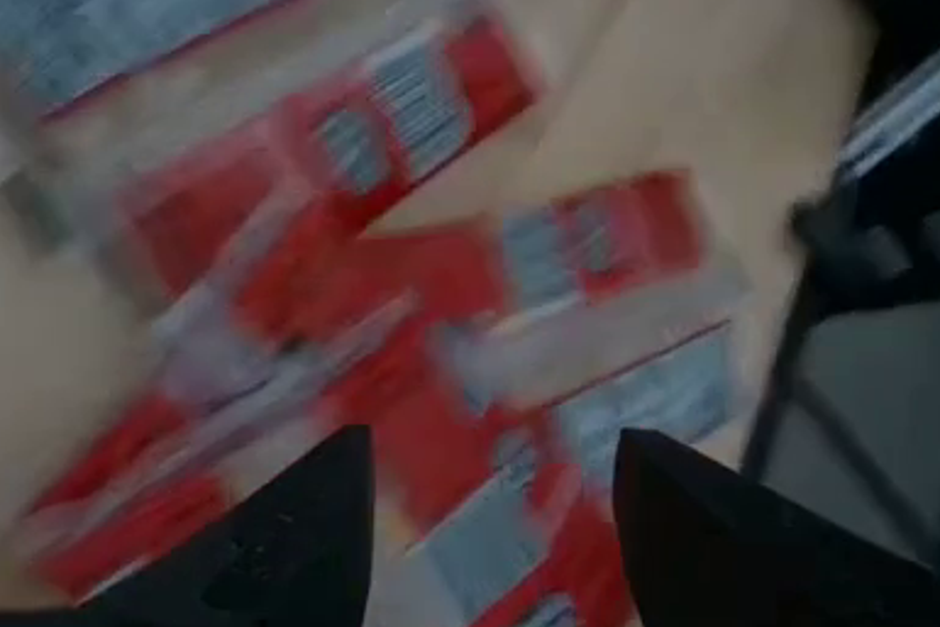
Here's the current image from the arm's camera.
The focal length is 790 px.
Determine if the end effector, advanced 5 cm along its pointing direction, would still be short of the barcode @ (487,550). Yes
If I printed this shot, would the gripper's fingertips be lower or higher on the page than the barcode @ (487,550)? Higher
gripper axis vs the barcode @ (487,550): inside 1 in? No
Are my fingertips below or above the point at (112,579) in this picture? Above
